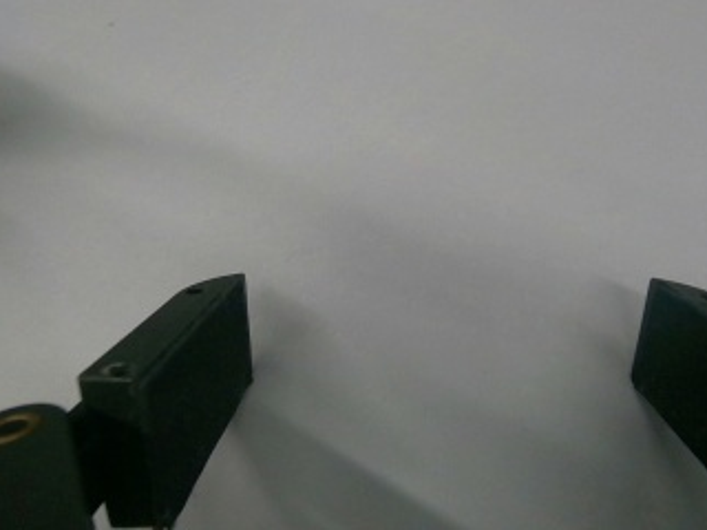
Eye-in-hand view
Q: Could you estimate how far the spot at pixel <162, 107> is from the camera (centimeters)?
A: 14.2 centimeters
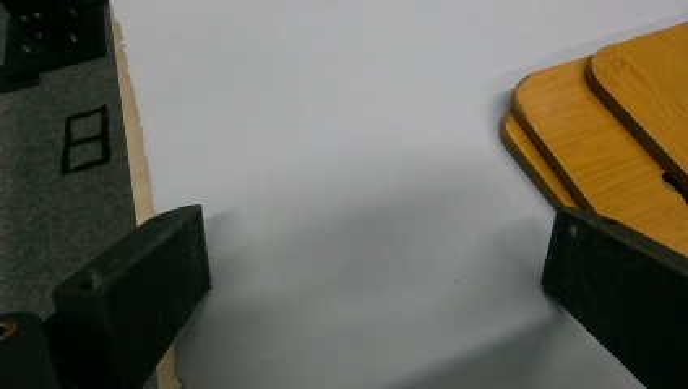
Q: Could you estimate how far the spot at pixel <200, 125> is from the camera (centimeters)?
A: 12.5 centimeters
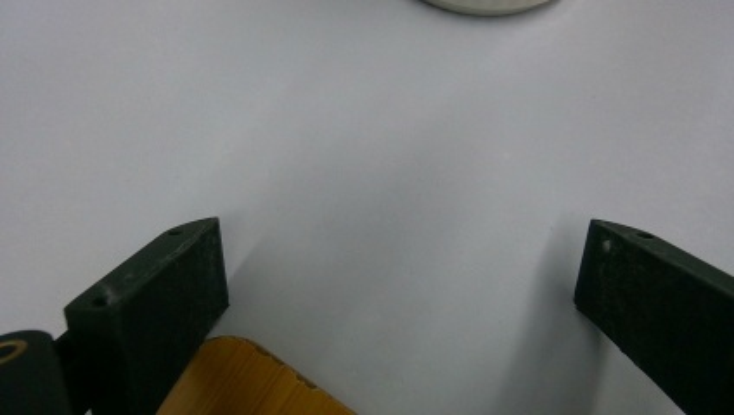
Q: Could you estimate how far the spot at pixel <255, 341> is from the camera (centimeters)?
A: 9.4 centimeters
